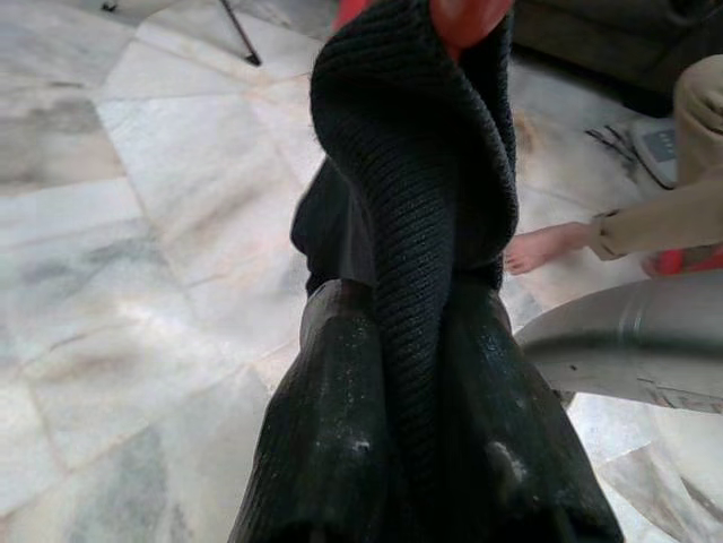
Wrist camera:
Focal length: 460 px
Q: Give the pixel coordinates of the knit cloth.
A: [411, 227]
Q: Give the depth of the spot at pixel [54, 311] relative to the camera. Give it in millimeters. Leave out the unit.
A: 813
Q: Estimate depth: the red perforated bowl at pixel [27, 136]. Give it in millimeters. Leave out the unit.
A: no red perforated bowl in this image
